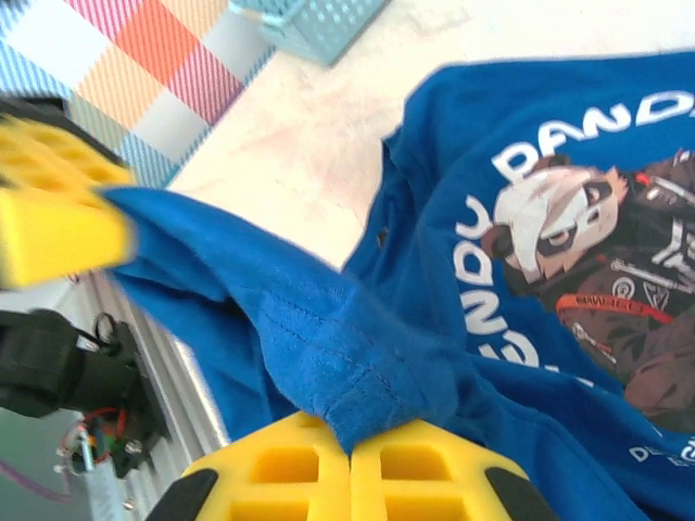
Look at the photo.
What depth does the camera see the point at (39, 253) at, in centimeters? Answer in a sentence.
From the viewpoint of this photo, the point at (39, 253) is 13.2 centimeters away.
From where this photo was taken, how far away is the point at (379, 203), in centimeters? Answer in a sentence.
Along the camera's viewing axis, the point at (379, 203) is 37.3 centimeters out.
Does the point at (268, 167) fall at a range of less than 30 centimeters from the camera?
no
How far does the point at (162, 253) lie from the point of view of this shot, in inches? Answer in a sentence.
Seen from the camera, the point at (162, 253) lies at a depth of 5.6 inches.
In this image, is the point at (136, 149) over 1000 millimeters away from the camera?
no
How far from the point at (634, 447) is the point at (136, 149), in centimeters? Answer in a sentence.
Measured point to point, the point at (136, 149) and the point at (634, 447) are 70.3 centimeters apart.
